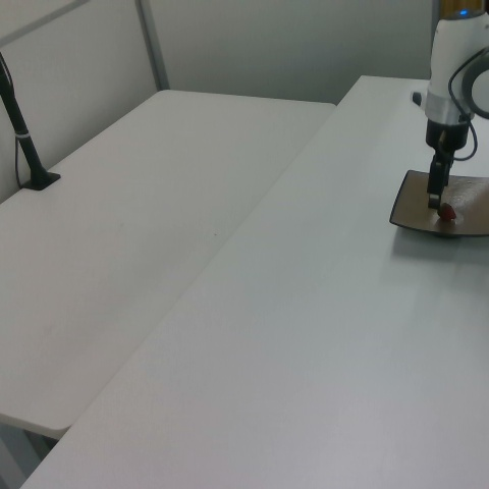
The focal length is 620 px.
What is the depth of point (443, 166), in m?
1.101
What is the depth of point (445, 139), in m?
1.104
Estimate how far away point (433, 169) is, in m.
1.109
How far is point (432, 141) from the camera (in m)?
1.120
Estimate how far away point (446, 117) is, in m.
1.074
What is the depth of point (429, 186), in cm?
112.6
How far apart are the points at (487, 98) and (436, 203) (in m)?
0.268
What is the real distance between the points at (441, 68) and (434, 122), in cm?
10.7
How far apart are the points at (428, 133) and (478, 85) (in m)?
0.199
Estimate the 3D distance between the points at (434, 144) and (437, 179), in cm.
6.5
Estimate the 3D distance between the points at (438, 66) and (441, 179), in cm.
19.7
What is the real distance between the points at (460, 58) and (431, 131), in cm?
14.7
